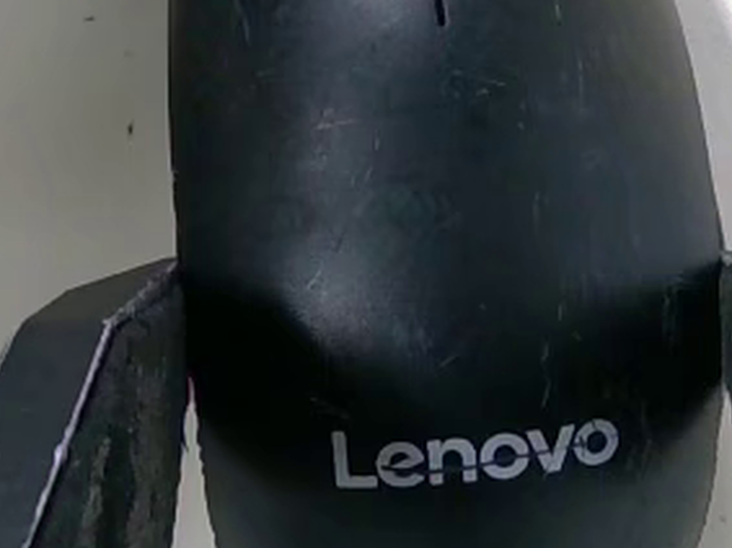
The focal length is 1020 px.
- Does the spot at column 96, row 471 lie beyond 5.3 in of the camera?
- nope
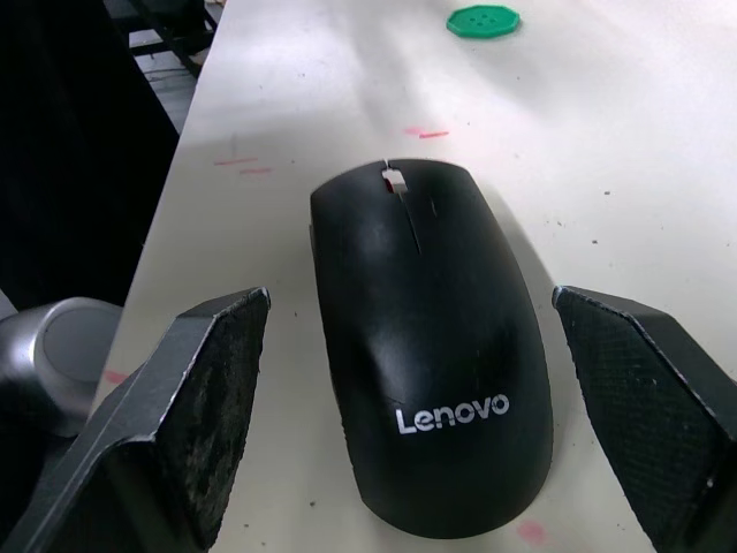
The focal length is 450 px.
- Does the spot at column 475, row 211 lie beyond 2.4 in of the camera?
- yep
